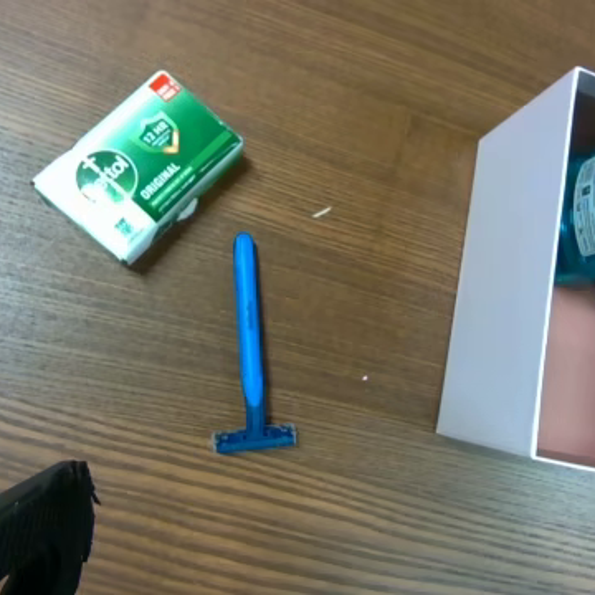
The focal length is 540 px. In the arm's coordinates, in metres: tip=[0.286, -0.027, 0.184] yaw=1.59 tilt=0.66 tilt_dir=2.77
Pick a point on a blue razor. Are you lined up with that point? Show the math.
Blue razor: at (261, 437)
Where the gripper would land if lowered vertically: (244, 416)
Offset right in the image ≈ 0.009 m
Offset up in the image ≈ -0.011 m
Image right, in the arm's axes = (cos(yaw), sin(yaw)) = (cos(1.59), sin(1.59)) = (-0.019, 1.000)
Image up, in the arm's axes = (-sin(yaw), cos(yaw)) = (-1.000, -0.019)
Move = offset right × image right + offset up × image up = 0.009 × (-0.019, 1.000) + (-0.011) × (-1.000, -0.019) = (0.011, 0.009) m
Goal = tip + move = (0.286, -0.027) + (0.011, 0.009) = (0.297, -0.018) m
Length of the move = √(0.011² + 0.009²) = 0.014 m
Lined up (within 0.02 m)? 0.014 < 0.02, so yes
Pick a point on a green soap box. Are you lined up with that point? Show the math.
Green soap box: at (126, 182)
Where the gripper would land if lowered vertically: (244, 416)
Offset right in the image ≈ -0.062 m
Offset up in the image ≈ 0.110 m
Image right, in the arm's axes = (cos(yaw), sin(yaw)) = (cos(1.59), sin(1.59)) = (-0.019, 1.000)
Image up, in the arm's axes = (-sin(yaw), cos(yaw)) = (-1.000, -0.019)
Move = offset right × image right + offset up × image up = -0.062 × (-0.019, 1.000) + 0.110 × (-1.000, -0.019) = (-0.109, -0.064) m
Goal = tip + move = (0.286, -0.027) + (-0.109, -0.064) = (0.177, -0.091) m
Length of the move = √((-0.109)² + (-0.064)²) = 0.126 m
Lined up (within 0.02 m)? 0.126 ≥ 0.02, so no
